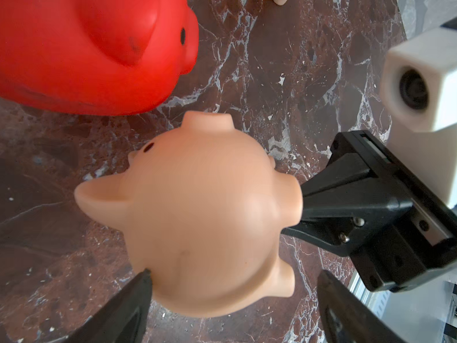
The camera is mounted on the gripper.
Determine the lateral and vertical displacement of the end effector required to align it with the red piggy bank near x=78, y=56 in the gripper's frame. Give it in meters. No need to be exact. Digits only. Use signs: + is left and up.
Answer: 0.06, 0.09
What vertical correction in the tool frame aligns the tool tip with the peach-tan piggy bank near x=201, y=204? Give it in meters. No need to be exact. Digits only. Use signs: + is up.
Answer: 0.04
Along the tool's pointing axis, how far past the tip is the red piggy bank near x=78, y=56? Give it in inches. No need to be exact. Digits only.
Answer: 1
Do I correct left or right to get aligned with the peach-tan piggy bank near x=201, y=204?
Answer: left
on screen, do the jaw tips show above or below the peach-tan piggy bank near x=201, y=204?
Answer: below
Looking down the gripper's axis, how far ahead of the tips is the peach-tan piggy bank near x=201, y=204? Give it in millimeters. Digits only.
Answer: 7
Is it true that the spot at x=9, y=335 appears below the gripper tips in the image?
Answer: yes
